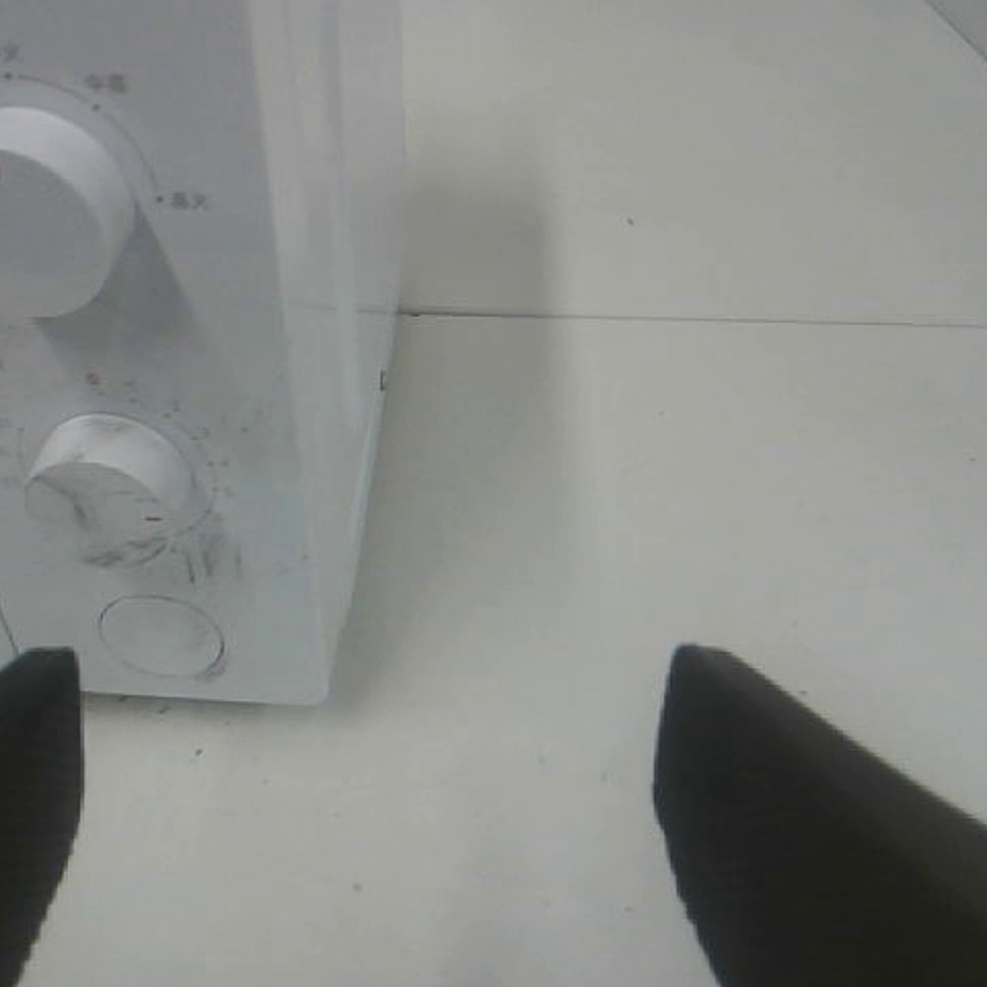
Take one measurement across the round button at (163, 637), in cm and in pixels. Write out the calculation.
Actual size: about 3.6 cm
Edges: (99, 637), (221, 637)
Size in pixels = 221 - 99 = 122 px
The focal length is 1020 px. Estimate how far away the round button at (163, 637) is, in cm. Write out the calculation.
Depth = focal length * actual size / size in pixels = 1020 * 3.6 / 122 = 30.1 cm
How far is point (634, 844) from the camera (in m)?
0.290
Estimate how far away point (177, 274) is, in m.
0.215
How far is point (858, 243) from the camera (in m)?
0.552
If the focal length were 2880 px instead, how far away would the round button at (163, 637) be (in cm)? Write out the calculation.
Depth = focal length * actual size / size in pixels = 2880 * 3.6 / 122 = 85.0 cm
